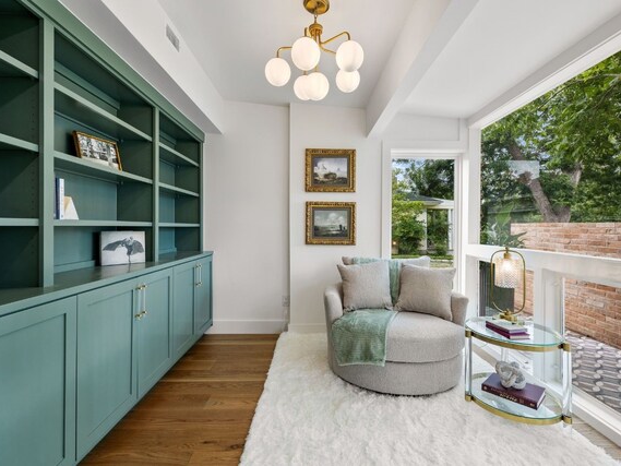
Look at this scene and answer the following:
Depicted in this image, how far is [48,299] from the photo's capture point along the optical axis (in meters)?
1.28

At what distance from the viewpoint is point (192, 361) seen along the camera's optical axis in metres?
2.75

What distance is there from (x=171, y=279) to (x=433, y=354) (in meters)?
2.03

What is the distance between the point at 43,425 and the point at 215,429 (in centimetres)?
87

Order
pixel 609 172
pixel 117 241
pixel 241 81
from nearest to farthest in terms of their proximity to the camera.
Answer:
pixel 609 172, pixel 117 241, pixel 241 81

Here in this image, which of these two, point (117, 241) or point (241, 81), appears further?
point (241, 81)

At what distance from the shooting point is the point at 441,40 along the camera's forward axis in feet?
5.33

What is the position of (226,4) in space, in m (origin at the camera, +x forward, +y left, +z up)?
(1.92, 0.53, 1.45)

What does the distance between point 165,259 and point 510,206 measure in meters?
3.15

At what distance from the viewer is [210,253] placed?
324cm

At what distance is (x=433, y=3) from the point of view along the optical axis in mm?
1529

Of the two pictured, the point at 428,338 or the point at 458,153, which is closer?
the point at 428,338

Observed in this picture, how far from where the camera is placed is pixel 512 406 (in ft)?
5.72

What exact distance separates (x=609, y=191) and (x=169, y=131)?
361 centimetres

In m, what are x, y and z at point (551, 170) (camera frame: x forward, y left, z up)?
(2.24, -1.90, 0.49)

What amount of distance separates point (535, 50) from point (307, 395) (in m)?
2.85

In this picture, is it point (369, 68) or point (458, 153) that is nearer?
point (369, 68)

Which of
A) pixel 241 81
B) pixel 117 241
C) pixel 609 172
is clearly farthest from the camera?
pixel 241 81

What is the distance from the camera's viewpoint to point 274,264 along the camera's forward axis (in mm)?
3460

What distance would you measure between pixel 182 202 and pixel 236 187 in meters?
0.60

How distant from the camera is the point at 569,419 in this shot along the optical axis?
160cm

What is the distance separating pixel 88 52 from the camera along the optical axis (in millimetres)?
1669

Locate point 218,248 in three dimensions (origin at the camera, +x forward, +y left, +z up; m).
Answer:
(3.46, 1.04, -0.18)
